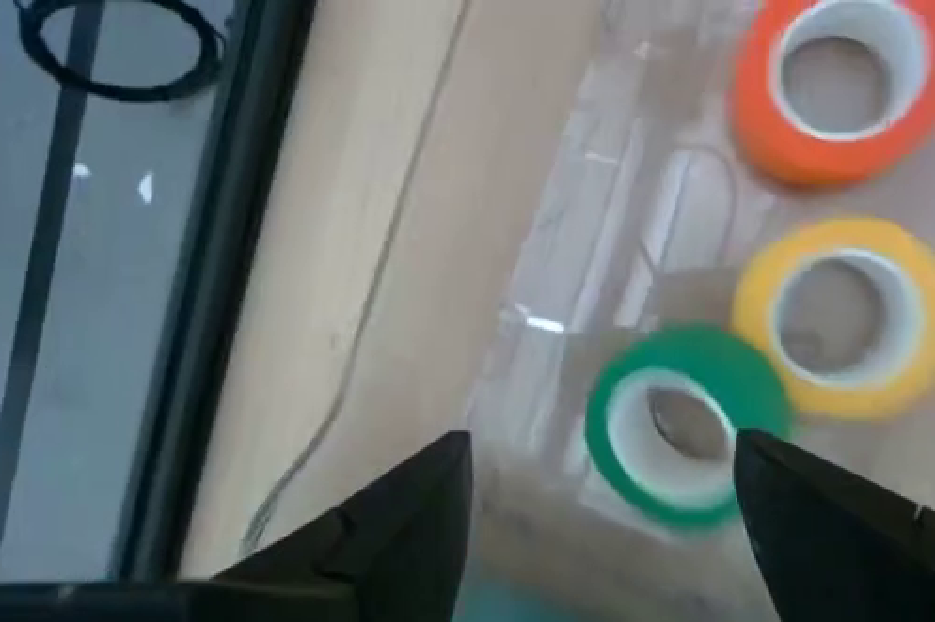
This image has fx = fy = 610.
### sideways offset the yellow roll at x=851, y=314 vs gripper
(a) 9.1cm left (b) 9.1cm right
b

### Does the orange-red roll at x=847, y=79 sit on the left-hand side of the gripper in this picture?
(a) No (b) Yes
a

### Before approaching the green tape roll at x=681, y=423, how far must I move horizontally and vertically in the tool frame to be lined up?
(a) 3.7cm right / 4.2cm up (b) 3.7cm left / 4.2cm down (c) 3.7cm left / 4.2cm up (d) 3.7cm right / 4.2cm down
d

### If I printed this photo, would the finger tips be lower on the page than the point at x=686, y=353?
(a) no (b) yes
b

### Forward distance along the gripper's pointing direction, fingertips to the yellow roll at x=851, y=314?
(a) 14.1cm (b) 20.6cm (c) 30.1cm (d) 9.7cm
d

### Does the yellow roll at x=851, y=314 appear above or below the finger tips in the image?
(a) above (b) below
a

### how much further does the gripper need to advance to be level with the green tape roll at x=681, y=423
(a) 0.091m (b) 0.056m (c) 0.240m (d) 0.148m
a

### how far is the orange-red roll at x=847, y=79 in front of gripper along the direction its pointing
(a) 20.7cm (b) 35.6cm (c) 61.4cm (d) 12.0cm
d

